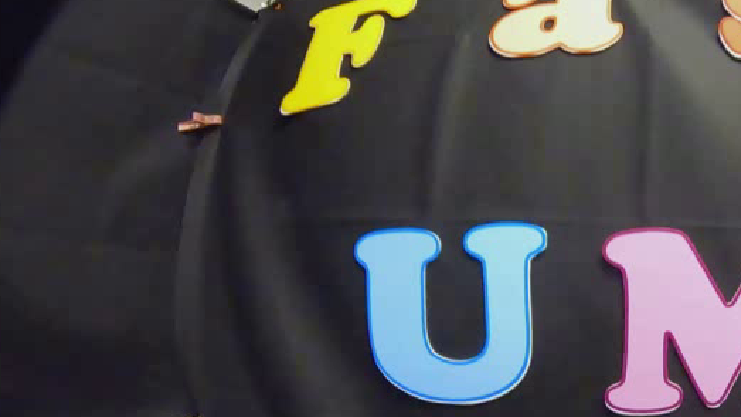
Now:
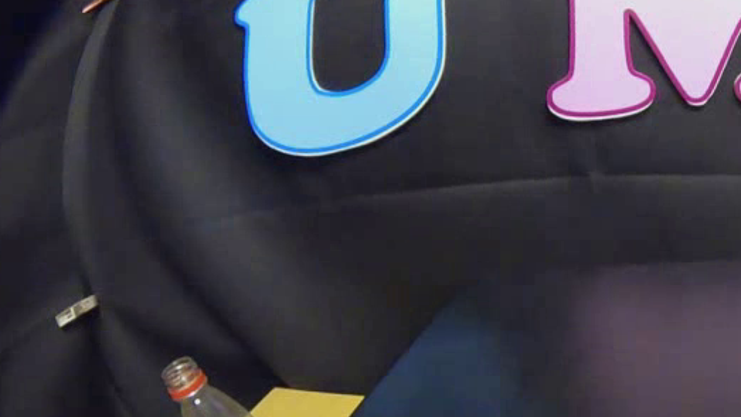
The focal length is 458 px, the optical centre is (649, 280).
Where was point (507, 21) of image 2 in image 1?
[574, 327]
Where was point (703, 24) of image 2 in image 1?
[723, 343]
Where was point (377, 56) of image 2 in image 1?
[480, 337]
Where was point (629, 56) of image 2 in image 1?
[666, 369]
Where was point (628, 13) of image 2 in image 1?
[667, 334]
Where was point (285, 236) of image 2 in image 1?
out of view
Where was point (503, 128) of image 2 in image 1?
[570, 409]
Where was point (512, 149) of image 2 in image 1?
out of view
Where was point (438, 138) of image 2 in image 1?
[522, 406]
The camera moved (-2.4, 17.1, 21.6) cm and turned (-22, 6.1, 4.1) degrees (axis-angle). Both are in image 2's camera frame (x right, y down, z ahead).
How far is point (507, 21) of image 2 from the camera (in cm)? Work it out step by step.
Same point in image 1: (574, 327)
Lens distortion: too large to triangulate
Depth by eye ~ 41.7 cm
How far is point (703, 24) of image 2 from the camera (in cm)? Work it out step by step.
Same point in image 1: (723, 343)
Lens distortion: too large to triangulate
Depth by eye ~ 44.0 cm
